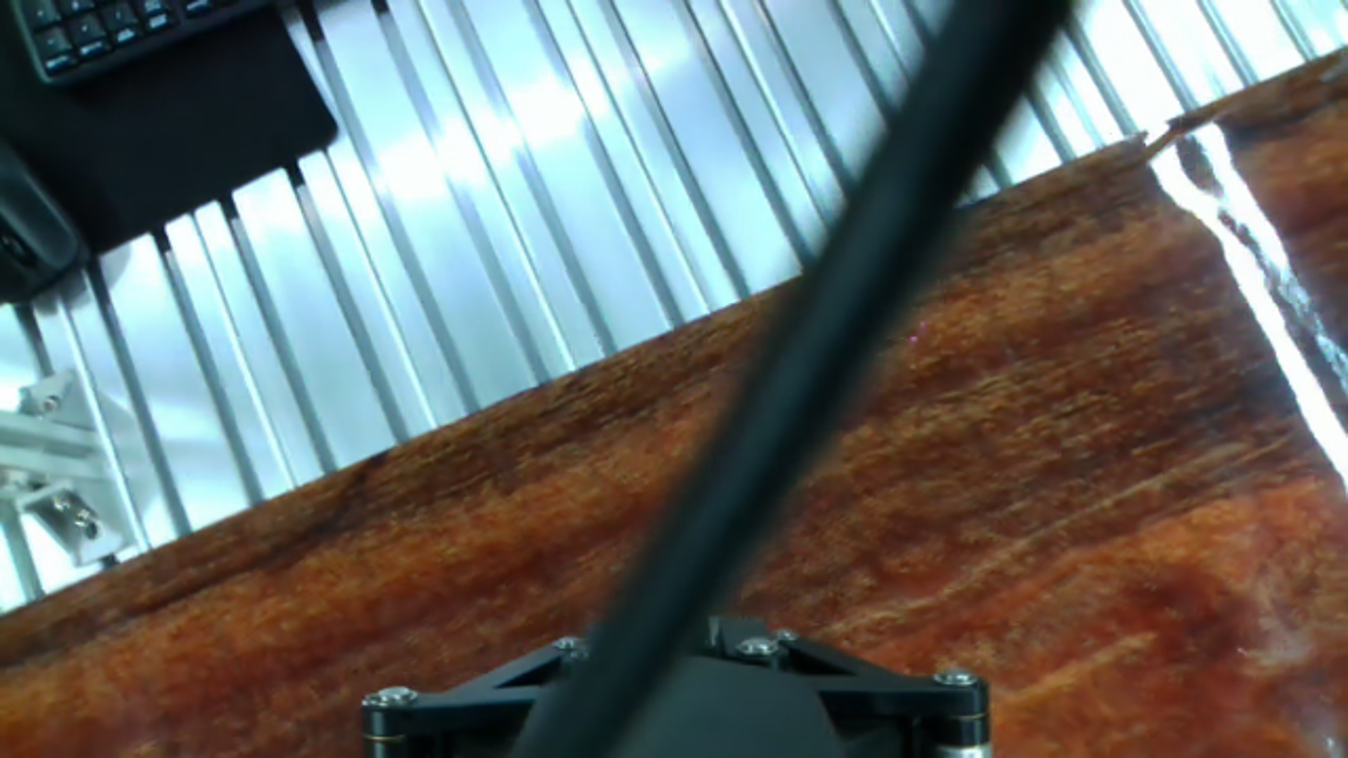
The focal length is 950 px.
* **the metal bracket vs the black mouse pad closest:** The metal bracket
